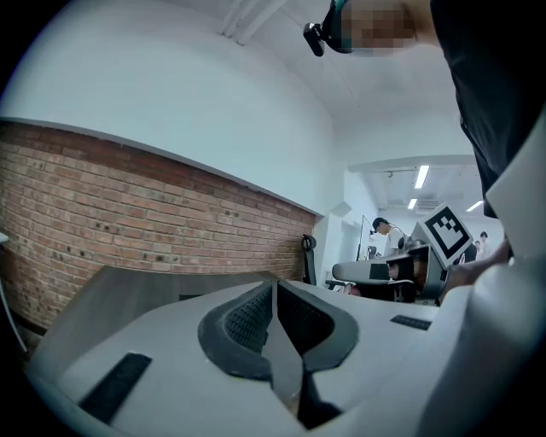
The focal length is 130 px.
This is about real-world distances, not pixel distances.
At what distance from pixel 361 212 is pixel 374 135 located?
181.9cm

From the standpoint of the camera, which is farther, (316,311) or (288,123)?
(288,123)

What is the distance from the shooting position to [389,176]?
2.55 metres

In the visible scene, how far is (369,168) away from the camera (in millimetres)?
1415

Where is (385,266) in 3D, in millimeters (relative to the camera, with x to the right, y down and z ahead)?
(132, 58, 120)

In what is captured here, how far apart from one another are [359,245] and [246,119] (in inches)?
99.44

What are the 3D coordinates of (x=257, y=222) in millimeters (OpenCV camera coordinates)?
(-135, 39, 1044)

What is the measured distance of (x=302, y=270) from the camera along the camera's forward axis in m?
1.48

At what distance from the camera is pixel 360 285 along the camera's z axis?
0.506ft

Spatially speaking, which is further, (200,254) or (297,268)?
(297,268)

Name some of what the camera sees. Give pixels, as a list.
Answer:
- brick wall (128, 205)
- table (128, 287)

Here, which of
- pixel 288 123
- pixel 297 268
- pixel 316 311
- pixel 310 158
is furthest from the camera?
pixel 297 268

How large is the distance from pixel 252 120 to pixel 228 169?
0.44 metres

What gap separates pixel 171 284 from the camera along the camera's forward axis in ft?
1.71

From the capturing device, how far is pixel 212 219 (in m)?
0.81

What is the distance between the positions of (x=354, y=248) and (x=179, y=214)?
2.99m

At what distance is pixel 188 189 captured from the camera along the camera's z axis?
27.40 inches

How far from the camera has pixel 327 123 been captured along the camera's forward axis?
159.2 cm
